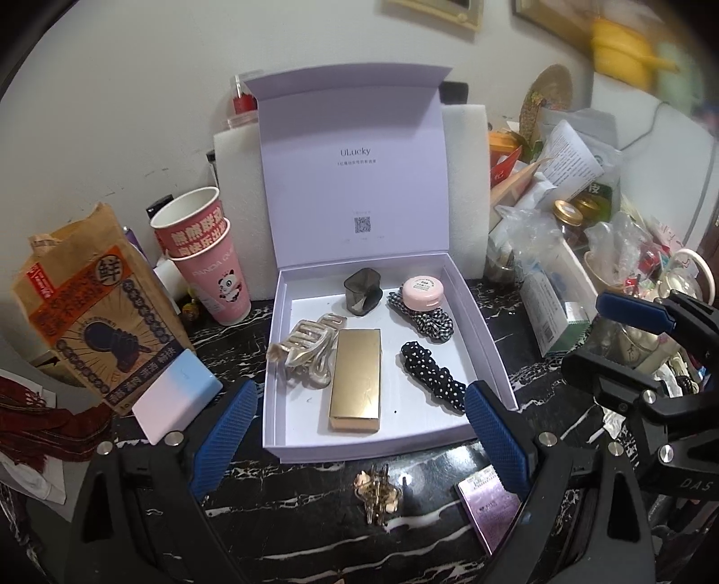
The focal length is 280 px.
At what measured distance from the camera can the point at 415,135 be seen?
28.2cm

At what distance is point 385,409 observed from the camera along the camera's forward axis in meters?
0.27

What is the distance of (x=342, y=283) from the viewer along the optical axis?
36.7cm

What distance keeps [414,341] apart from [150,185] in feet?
1.78

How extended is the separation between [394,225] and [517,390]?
247mm

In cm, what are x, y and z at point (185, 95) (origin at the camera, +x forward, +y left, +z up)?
(30.4, 30.0, 36.3)

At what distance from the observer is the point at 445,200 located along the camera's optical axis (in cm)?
31.8

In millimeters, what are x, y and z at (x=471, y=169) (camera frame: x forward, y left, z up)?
(297, -142, 170)

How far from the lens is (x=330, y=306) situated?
14.54 inches

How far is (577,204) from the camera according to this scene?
1.133ft

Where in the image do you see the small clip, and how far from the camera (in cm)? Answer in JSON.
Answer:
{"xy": [376, 493], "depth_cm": 19.5}

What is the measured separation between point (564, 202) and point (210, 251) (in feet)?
1.76

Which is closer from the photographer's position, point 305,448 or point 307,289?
point 305,448

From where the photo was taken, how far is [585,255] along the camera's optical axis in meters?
0.31

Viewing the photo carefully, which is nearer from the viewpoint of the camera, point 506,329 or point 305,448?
point 305,448

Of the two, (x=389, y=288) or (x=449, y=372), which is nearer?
(x=449, y=372)

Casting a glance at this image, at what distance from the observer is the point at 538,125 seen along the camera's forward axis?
0.40m

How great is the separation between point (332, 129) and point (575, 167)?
1.269 feet
